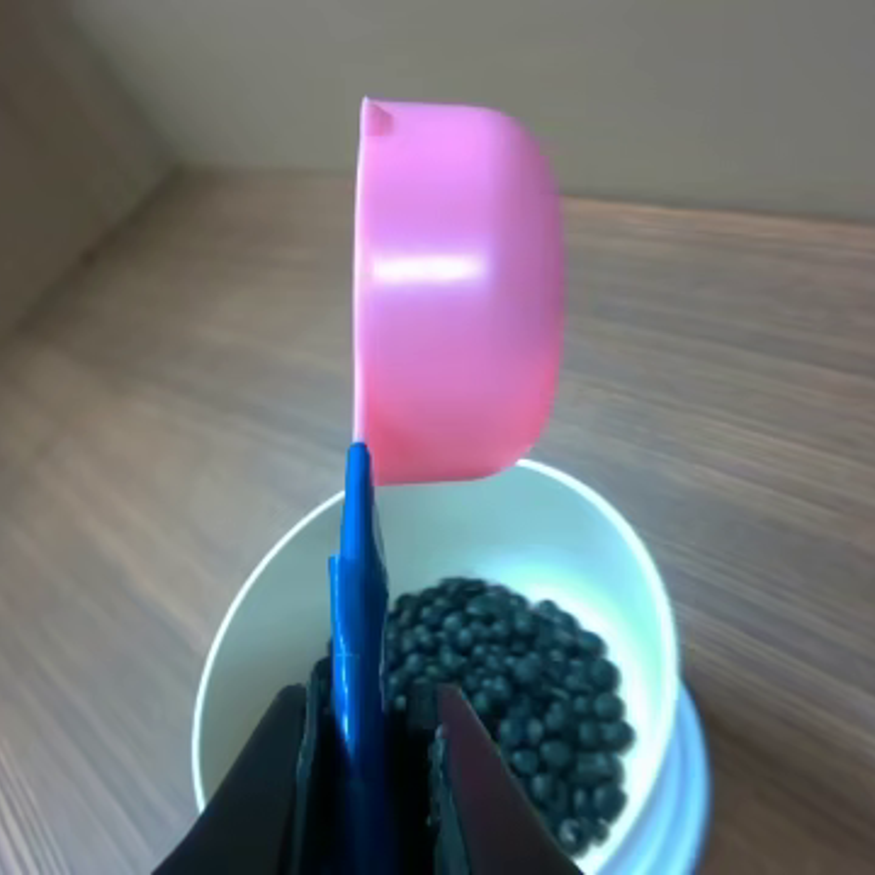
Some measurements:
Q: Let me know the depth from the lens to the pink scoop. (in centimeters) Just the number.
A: 13.0
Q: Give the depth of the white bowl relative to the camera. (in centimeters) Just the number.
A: 30.1
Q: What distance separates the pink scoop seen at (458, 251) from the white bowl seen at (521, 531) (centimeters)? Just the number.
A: 18.8
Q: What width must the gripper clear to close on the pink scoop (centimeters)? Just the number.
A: 3.7
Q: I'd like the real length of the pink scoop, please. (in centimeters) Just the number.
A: 6.9
